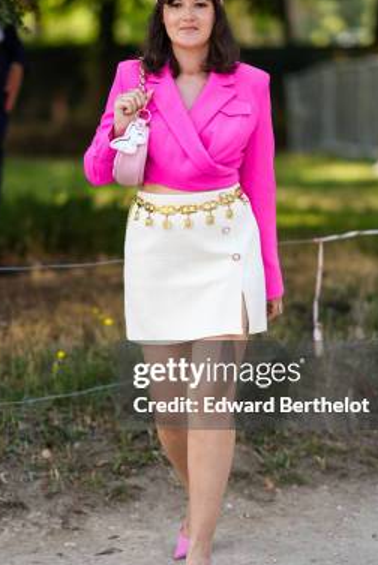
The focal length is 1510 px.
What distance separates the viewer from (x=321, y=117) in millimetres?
29197

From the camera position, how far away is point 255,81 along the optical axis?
484 cm

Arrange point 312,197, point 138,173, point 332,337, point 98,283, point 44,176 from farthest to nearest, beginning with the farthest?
point 44,176 > point 312,197 > point 98,283 > point 332,337 > point 138,173

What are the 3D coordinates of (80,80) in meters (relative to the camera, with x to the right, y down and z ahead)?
(-2.42, -4.50, 33.55)

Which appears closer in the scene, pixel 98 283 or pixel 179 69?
pixel 179 69

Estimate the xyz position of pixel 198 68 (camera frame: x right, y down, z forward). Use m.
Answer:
(0.03, -0.69, 4.85)

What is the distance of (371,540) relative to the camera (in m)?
5.67

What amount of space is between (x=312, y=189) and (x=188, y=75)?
478 inches

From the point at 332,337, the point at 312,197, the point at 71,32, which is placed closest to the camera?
the point at 332,337

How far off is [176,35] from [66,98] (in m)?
29.2

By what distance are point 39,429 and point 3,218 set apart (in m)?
4.48

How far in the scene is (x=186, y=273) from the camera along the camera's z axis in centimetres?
471

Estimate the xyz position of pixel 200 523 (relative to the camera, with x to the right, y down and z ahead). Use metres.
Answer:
(0.04, 0.76, 4.79)

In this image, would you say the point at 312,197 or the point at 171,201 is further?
the point at 312,197

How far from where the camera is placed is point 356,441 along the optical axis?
21.4 feet

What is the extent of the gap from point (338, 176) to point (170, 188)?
15.1 metres

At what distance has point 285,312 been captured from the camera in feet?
25.8

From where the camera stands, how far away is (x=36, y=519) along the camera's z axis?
575 cm

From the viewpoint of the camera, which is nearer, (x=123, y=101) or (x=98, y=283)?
(x=123, y=101)

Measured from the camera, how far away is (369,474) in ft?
20.7

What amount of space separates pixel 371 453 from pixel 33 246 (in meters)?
4.01

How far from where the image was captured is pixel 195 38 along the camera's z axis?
4774 millimetres

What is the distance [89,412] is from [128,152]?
6.50ft
